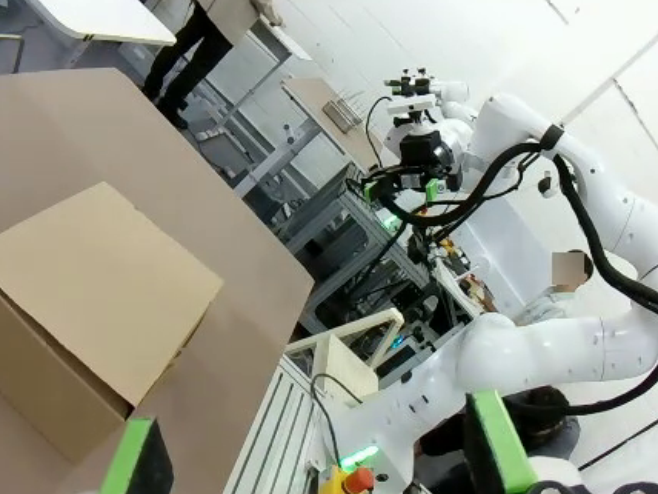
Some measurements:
Q: From where this photo was taken, how far away is the point at (351, 190)? Use m.
A: Looks like 2.71m.
Q: Please determine how far apart the point at (246, 325) and the point at (171, 400) are. Use m.
A: Around 0.24m, point to point.
Q: From the camera's point of view, how much farther is the point at (323, 146) than the point at (246, 325)? Use m.
A: The point at (323, 146) is farther by 3.22m.
Q: Estimate how far from the lens the point at (171, 400) is. Use m.
A: It's 0.57m away.
Q: What's the depth to the point at (294, 354)? Use m.
A: Somewhere near 1.63m.
Q: what depth is the point at (203, 367) at
Use m.
A: I'd estimate 0.66m.
Q: How much is the distance from the point at (126, 14) to the point at (294, 354)? Use m.
A: It's about 1.06m.
Q: Are the camera and the point at (126, 14) separated by more than 2m? Yes or no?
A: No.
